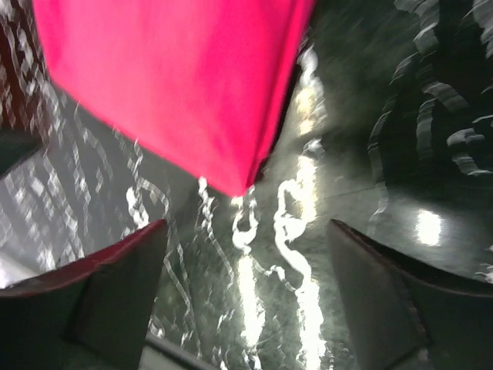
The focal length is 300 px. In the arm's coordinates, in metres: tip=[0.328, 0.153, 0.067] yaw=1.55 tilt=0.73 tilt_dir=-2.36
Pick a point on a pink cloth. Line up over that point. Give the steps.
Pink cloth: pixel (187, 76)
Going straight down, the gripper lands at: (296, 189)
Error right in the picture: about -0.060 m
Error up in the picture: about 0.069 m
Picture right, in the arm's axes = (cos(yaw), sin(yaw)) = (cos(1.55), sin(1.55)) = (0.021, 1.000)
Picture up, in the arm's axes = (-sin(yaw), cos(yaw)) = (-1.000, 0.021)
Move = error right * picture right + error up * picture up = -0.060 * (0.021, 1.000) + 0.069 * (-1.000, 0.021) = (-0.070, -0.059) m
Target = tip + move = (0.328, 0.153) + (-0.070, -0.059) = (0.258, 0.094) m
Length of the move = sqrt((-0.070)^2 + (-0.059)^2) = 0.092 m
Lined up before the move (within 0.02 m)? 0.092 >= 0.02, so no
